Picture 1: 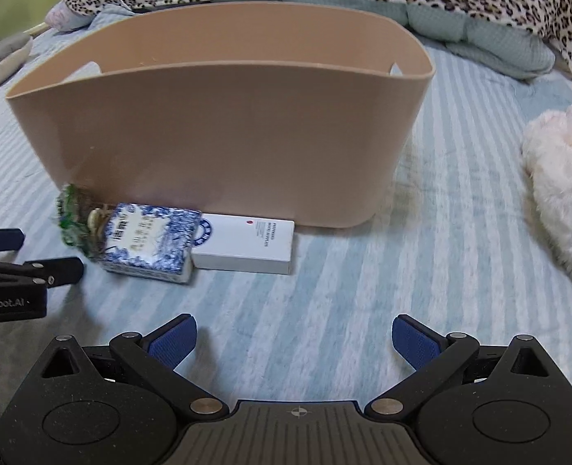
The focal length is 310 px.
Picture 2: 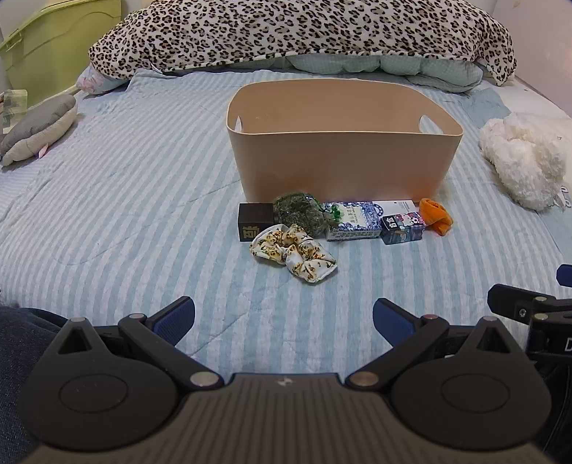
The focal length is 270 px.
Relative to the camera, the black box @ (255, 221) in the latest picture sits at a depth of 28.9 cm.
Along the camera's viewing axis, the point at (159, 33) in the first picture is 26.5 cm out.
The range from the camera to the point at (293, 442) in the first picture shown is 4.6 cm.
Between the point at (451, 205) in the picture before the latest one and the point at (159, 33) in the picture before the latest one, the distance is 34.1 cm.
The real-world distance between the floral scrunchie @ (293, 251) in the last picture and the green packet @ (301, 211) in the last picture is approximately 4.7 cm.
